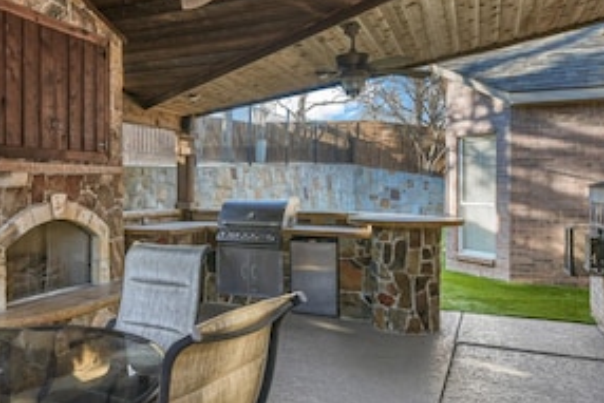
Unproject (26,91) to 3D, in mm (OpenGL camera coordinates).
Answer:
(-1877, 747, -3548)

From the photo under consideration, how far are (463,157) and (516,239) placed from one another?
172 cm

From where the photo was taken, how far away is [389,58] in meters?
6.31

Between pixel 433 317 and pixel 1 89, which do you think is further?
pixel 433 317

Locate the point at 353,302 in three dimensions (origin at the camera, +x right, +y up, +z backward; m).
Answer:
(0.48, -1.07, -6.26)

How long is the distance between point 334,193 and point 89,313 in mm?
8074

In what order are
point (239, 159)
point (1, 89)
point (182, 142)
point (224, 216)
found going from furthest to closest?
point (239, 159) → point (182, 142) → point (224, 216) → point (1, 89)

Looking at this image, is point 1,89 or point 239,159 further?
point 239,159

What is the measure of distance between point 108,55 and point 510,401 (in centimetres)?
393

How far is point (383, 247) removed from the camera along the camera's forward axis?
19.5 feet

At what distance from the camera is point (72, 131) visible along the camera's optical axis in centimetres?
400

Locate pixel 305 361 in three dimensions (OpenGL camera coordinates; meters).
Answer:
(-0.02, -1.32, -4.81)

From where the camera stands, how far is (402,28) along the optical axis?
586 cm

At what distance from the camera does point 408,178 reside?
40.1 feet

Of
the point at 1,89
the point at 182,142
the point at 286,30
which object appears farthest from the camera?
the point at 182,142

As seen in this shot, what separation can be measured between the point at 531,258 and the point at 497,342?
12.0ft

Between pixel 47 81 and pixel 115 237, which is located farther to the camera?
pixel 115 237

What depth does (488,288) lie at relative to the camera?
334 inches

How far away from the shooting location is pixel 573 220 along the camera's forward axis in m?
8.89

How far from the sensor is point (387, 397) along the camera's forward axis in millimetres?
4125

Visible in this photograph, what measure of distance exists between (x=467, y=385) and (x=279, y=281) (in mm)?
2310

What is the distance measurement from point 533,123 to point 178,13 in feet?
20.5

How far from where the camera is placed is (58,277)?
13.7ft
